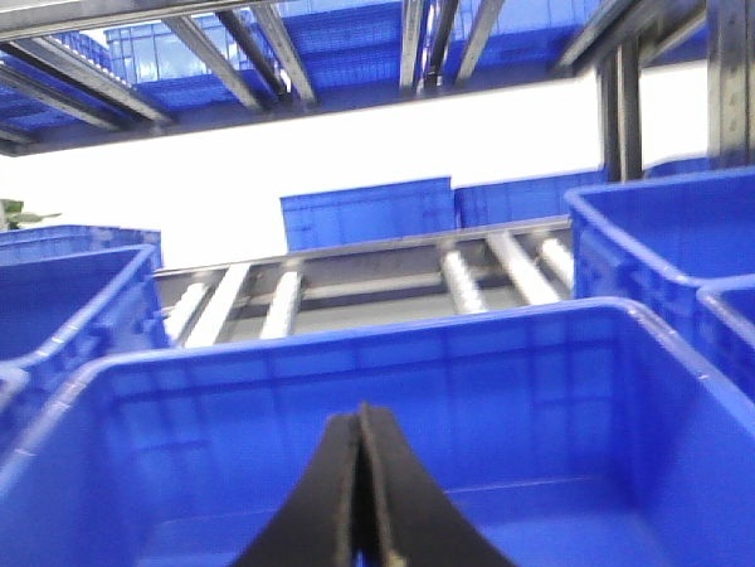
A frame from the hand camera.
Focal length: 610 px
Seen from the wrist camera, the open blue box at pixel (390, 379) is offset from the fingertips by 0.030 meters to the right.
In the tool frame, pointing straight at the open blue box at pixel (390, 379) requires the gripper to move down.
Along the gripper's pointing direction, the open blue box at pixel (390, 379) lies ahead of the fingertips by 0.321 meters.
